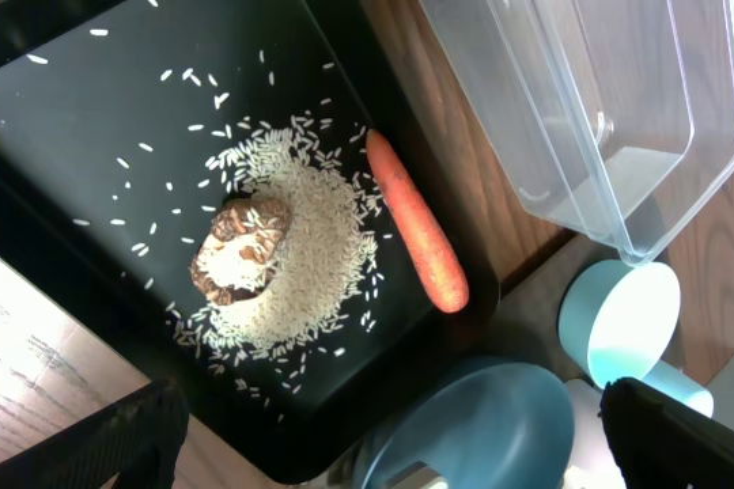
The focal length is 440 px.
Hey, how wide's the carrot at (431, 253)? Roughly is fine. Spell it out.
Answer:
two centimetres
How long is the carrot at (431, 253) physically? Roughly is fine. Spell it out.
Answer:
thirteen centimetres
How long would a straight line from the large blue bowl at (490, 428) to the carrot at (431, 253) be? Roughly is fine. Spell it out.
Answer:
twenty centimetres
